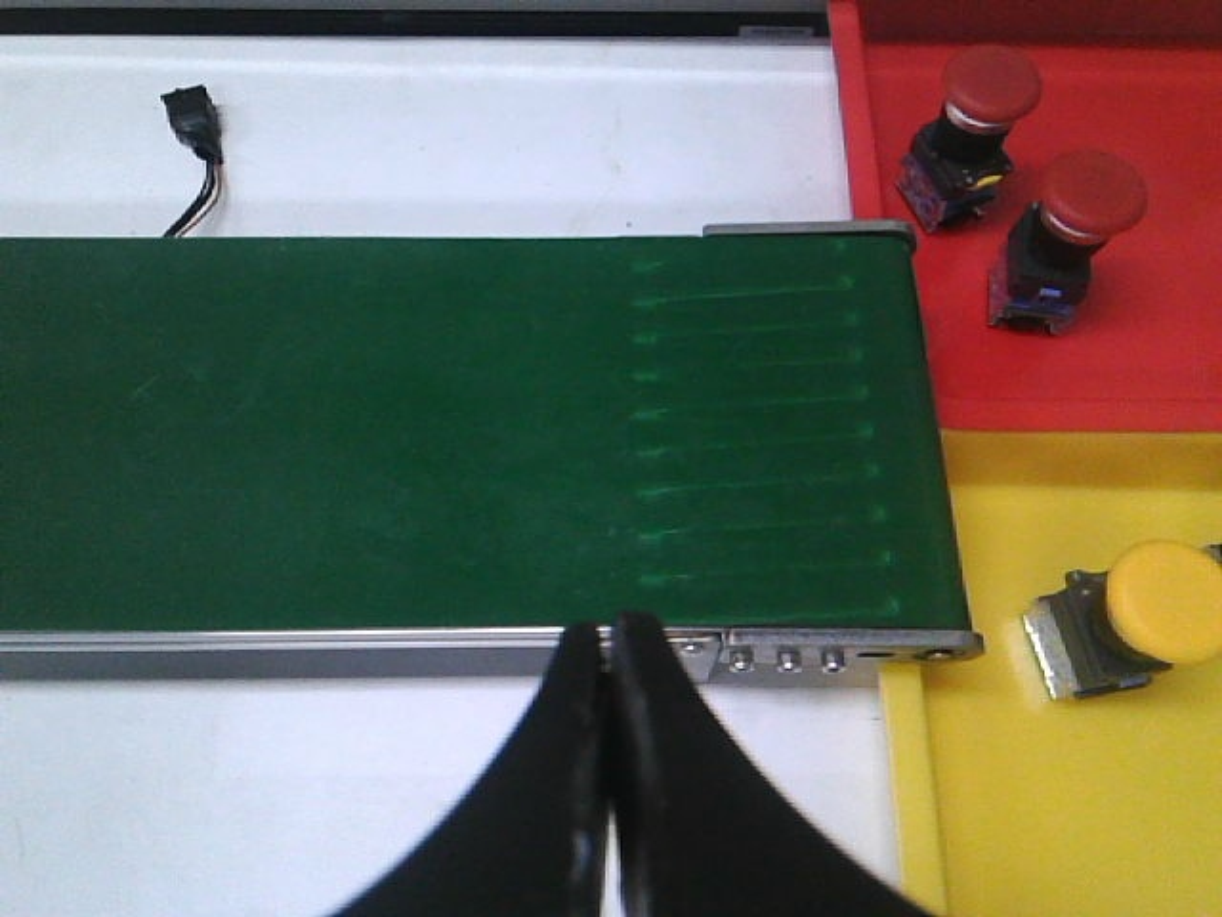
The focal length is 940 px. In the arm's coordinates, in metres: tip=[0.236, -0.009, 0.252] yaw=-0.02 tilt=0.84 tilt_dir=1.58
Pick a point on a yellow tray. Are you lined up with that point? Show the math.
Yellow tray: pixel (1041, 807)
Where the gripper would land if lowered vertically: (648, 848)
Offset right in the picture ≈ 0.138 m
Offset up in the picture ≈ 0.013 m
Picture right, in the arm's axes = (cos(yaw), sin(yaw)) = (cos(-0.02), sin(-0.02)) = (1.000, -0.020)
Picture up, in the arm's axes = (-sin(yaw), cos(yaw)) = (0.020, 1.000)
Move = offset right × picture right + offset up × picture up = 0.138 × (1.000, -0.020) + 0.013 × (0.020, 1.000) = (0.138, 0.010) m
Target = tip + move = (0.236, -0.009) + (0.138, 0.010) = (0.374, 0.001) m
Distance to move = √(0.138² + 0.010²) = 0.138 m
Lined up (within 0.02 m)? 0.138 ≥ 0.02, so no
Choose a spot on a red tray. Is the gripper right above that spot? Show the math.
Red tray: pixel (1138, 362)
Where the gripper would land if lowered vertically: (648, 848)
Offset right in the picture ≈ 0.214 m
Offset up in the picture ≈ 0.187 m
Picture right, in the arm's axes = (cos(yaw), sin(yaw)) = (cos(-0.02), sin(-0.02)) = (1.000, -0.020)
Picture up, in the arm's axes = (-sin(yaw), cos(yaw)) = (0.020, 1.000)
Move = offset right × picture right + offset up × picture up = 0.214 × (1.000, -0.020) + 0.187 × (0.020, 1.000) = (0.218, 0.183) m
Target = tip + move = (0.236, -0.009) + (0.218, 0.183) = (0.454, 0.174) m
Distance to move = √(0.218² + 0.183²) = 0.285 m
Lined up (within 0.02 m)? 0.285 ≥ 0.02, so no
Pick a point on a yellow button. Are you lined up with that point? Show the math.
Yellow button: pixel (1165, 583)
Where the gripper would land if lowered vertically: (648, 848)
Offset right in the picture ≈ 0.160 m
Offset up in the picture ≈ 0.067 m
Picture right, in the arm's axes = (cos(yaw), sin(yaw)) = (cos(-0.02), sin(-0.02)) = (1.000, -0.020)
Picture up, in the arm's axes = (-sin(yaw), cos(yaw)) = (0.020, 1.000)
Move = offset right × picture right + offset up × picture up = 0.160 × (1.000, -0.020) + 0.067 × (0.020, 1.000) = (0.161, 0.064) m
Target = tip + move = (0.236, -0.009) + (0.161, 0.064) = (0.397, 0.055) m
Distance to move = √(0.161² + 0.064²) = 0.173 m
Lined up (within 0.02 m)? 0.173 ≥ 0.02, so no
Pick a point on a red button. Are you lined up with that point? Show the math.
Red button: pixel (990, 81)
Where the gripper would land if lowered vertically: (648, 848)
Offset right in the picture ≈ 0.144 m
Offset up in the picture ≈ 0.270 m
Picture right, in the arm's axes = (cos(yaw), sin(yaw)) = (cos(-0.02), sin(-0.02)) = (1.000, -0.020)
Picture up, in the arm's axes = (-sin(yaw), cos(yaw)) = (0.020, 1.000)
Move = offset right × picture right + offset up × picture up = 0.144 × (1.000, -0.020) + 0.270 × (0.020, 1.000) = (0.149, 0.267) m
Target = tip + move = (0.236, -0.009) + (0.149, 0.267) = (0.385, 0.258) m
Distance to move = √(0.149² + 0.267²) = 0.306 m
Lined up (within 0.02 m)? 0.306 ≥ 0.02, so no
